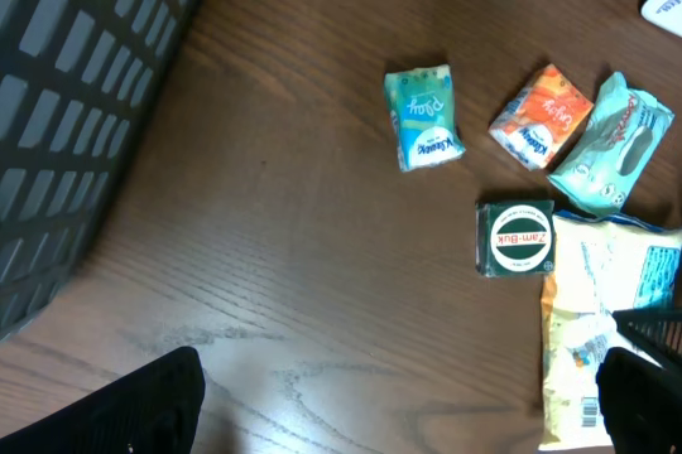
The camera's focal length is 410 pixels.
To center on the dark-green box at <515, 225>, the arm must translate right.
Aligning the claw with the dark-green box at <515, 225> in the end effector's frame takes 9.8 centimetres right and 7.6 centimetres down.
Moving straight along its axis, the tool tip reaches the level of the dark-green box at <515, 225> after 23.6 centimetres.
